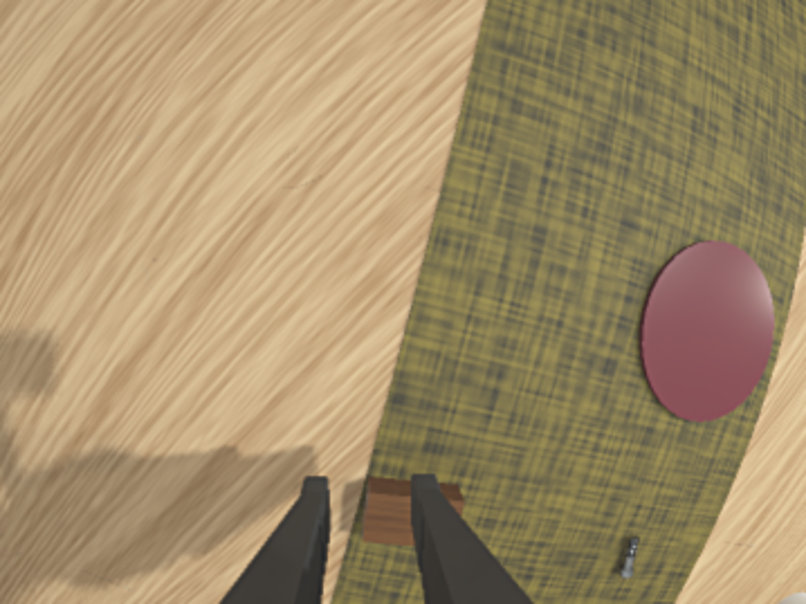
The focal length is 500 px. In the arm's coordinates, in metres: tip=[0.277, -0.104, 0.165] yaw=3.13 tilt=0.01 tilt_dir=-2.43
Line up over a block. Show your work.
Block: pixel (396, 510)
Where the gripper would land: (367, 431)
Gap right in the picture ≈ 0.011 m
Gap up in the picture ≈ -0.033 m
Picture right, in the arm's axes = (cos(yaw), sin(yaw)) = (cos(3.13), sin(3.13)) = (-1.000, 0.012)
Picture up, in the arm's axes = (-sin(yaw), cos(yaw)) = (-0.012, -1.000)
Move = gap right × picture right + gap up × picture up = 0.011 × (-1.000, 0.012) + (-0.033) × (-0.012, -1.000) = (-0.011, 0.033) m
New position = tip + move = (0.277, -0.104) + (-0.011, 0.033) = (0.266, -0.071) m
Distance to move = √((-0.011)² + 0.033²) = 0.035 m
Already lined up (within 0.02 m)? 0.035 ≥ 0.02, so no
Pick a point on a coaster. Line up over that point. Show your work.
Coaster: pixel (706, 331)
Where the gripper would land: (367, 431)
Gap right in the picture ≈ 0.179 m
Gap up in the picture ≈ 0.047 m
Picture right, in the arm's axes = (cos(yaw), sin(yaw)) = (cos(3.13), sin(3.13)) = (-1.000, 0.012)
Picture up, in the arm's axes = (-sin(yaw), cos(yaw)) = (-0.012, -1.000)
Move = gap right × picture right + gap up × picture up = 0.179 × (-1.000, 0.012) + 0.047 × (-0.012, -1.000) = (-0.180, -0.045) m
New position = tip + move = (0.277, -0.104) + (-0.180, -0.045) = (0.097, -0.149) m
Distance to move = √((-0.180)² + (-0.045)²) = 0.186 m
Already lined up (within 0.02 m)? 0.186 ≥ 0.02, so no
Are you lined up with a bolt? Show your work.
Bolt: pixel (629, 557)
Where the gripper would land: (367, 431)
Gap right in the picture ≈ 0.148 m
Gap up in the picture ≈ -0.083 m
Picture right, in the arm's axes = (cos(yaw), sin(yaw)) = (cos(3.13), sin(3.13)) = (-1.000, 0.012)
Picture up, in the arm's axes = (-sin(yaw), cos(yaw)) = (-0.012, -1.000)
Move = gap right × picture right + gap up × picture up = 0.148 × (-1.000, 0.012) + (-0.083) × (-0.012, -1.000) = (-0.147, 0.085) m
New position = tip + move = (0.277, -0.104) + (-0.147, 0.085) = (0.130, -0.019) m
Distance to move = √((-0.147)² + 0.085²) = 0.170 m
Lined up (within 0.02 m)? 0.170 ≥ 0.02, so no
